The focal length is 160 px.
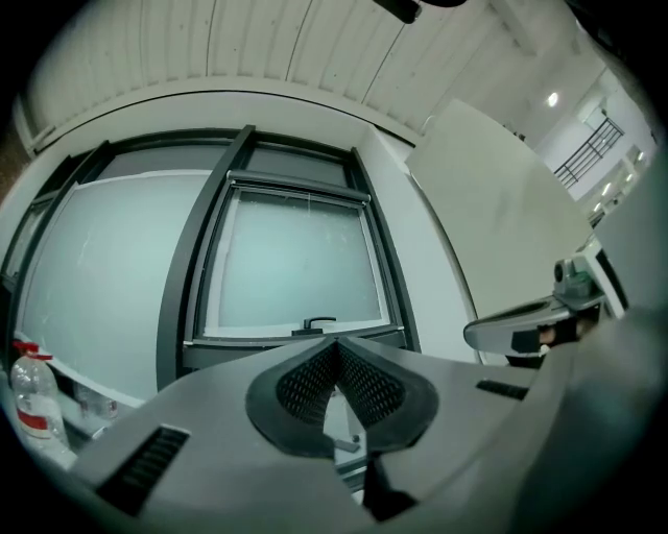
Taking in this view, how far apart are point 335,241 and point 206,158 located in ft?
3.815

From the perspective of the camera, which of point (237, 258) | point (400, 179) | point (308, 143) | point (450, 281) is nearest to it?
point (450, 281)

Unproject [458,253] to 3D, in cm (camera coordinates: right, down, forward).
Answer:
(43.5, -3.7, 47.1)

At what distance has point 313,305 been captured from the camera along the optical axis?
653 mm

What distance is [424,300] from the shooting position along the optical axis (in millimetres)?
611

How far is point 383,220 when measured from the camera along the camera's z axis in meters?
0.881

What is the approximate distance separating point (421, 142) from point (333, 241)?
68.5cm

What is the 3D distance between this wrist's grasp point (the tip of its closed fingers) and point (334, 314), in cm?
58.2

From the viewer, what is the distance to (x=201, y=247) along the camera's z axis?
0.493 m

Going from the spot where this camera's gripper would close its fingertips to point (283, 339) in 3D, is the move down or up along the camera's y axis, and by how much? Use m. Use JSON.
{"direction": "down", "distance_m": 0.204}

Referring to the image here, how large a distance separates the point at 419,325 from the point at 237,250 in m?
0.867

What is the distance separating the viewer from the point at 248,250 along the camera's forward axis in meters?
0.647

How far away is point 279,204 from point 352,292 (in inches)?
24.05

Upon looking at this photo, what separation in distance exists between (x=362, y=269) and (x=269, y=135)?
1.314 meters

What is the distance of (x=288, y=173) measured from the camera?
3.476ft

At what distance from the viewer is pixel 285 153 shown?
1.158m

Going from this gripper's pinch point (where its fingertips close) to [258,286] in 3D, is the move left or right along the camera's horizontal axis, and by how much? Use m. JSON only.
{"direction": "left", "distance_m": 0.321}

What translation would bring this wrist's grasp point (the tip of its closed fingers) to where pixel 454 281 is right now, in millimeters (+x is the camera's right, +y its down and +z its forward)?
(421, 7, 376)

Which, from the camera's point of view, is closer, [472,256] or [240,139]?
[472,256]

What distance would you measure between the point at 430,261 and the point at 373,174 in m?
0.779

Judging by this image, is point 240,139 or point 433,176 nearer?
point 433,176

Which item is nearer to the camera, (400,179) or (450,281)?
(450,281)

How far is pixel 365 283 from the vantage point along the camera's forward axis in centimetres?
79.2

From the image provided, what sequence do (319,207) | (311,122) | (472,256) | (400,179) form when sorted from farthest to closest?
(311,122) > (319,207) > (400,179) > (472,256)

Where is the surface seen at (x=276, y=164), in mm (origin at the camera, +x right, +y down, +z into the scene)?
(-456, -778, 1059)

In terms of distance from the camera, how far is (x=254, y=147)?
1.043m

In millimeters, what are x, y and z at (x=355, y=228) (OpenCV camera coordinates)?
(123, -215, 933)
